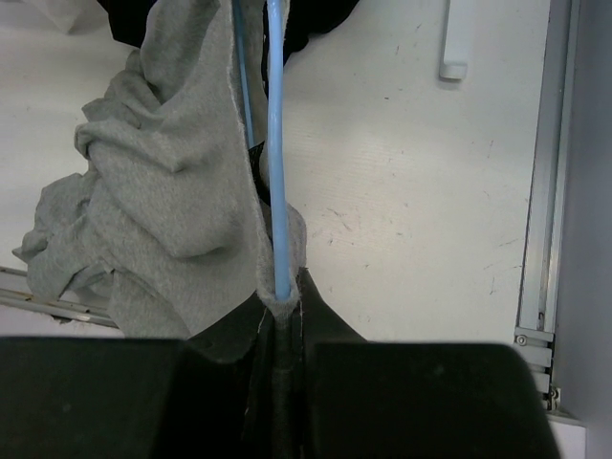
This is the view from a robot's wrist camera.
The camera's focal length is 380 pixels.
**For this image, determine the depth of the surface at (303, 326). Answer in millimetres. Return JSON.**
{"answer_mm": 88}

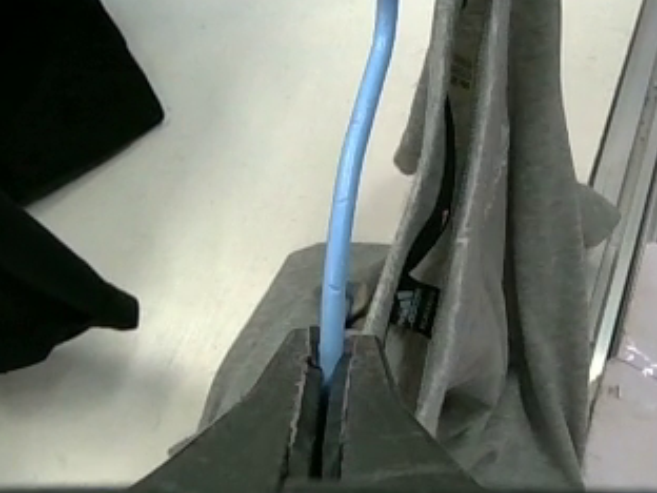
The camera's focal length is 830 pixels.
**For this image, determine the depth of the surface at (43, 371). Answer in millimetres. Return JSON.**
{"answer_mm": 549}

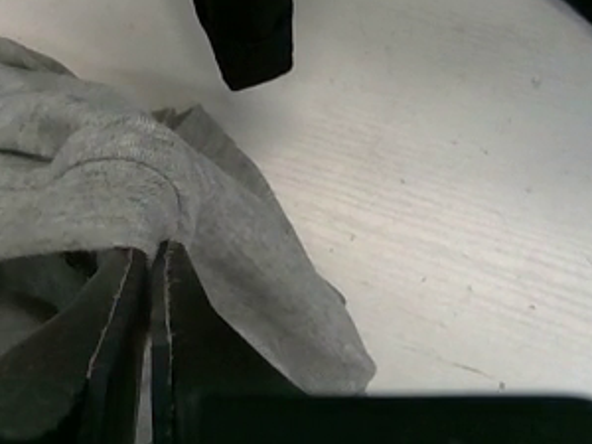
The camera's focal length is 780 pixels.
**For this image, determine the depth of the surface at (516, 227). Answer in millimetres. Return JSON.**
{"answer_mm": 349}

